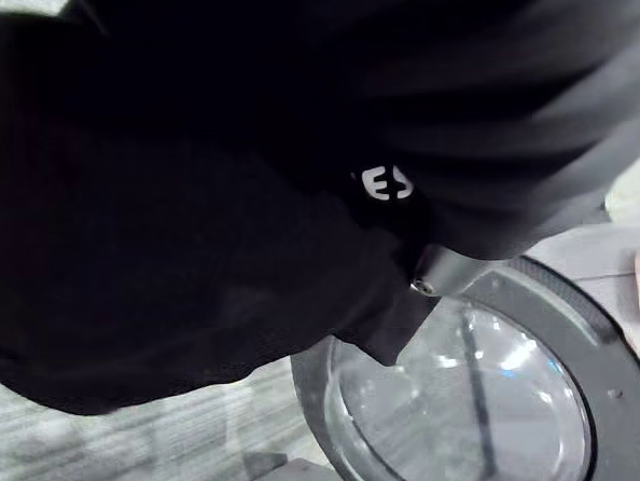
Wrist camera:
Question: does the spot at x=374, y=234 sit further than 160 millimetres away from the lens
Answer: no

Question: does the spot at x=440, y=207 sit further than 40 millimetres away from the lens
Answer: yes

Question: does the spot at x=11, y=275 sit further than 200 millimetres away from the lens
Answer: no

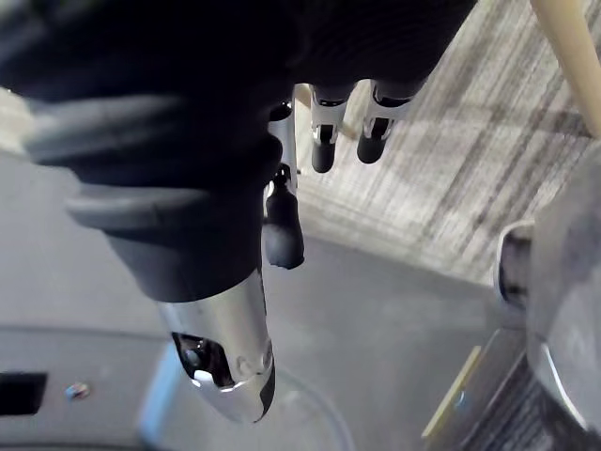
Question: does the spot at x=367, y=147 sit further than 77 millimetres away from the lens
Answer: yes

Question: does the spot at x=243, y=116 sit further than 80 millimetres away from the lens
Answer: no

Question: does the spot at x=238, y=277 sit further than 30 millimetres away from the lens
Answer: yes

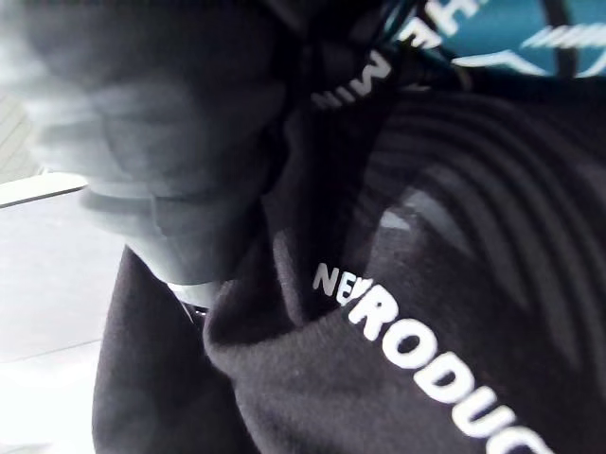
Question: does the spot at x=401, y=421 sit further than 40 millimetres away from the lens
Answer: yes

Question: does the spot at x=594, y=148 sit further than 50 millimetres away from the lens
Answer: yes

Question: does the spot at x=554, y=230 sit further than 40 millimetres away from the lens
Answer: yes

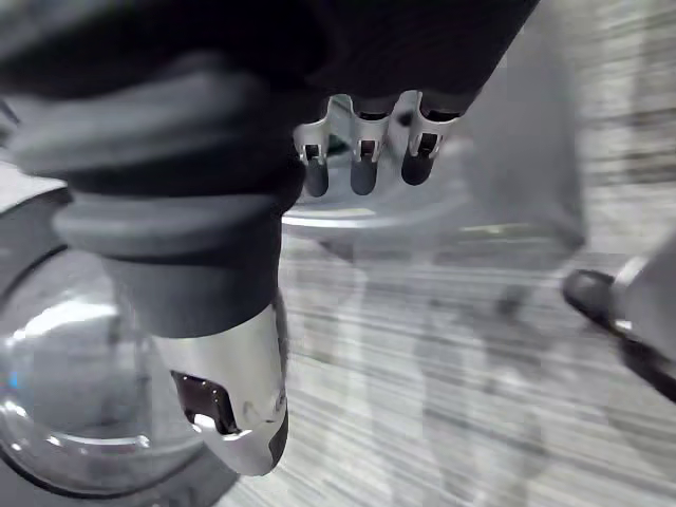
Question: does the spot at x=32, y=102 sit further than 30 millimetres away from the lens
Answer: yes

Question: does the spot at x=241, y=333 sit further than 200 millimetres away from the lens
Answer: no

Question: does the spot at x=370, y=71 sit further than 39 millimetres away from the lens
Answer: yes

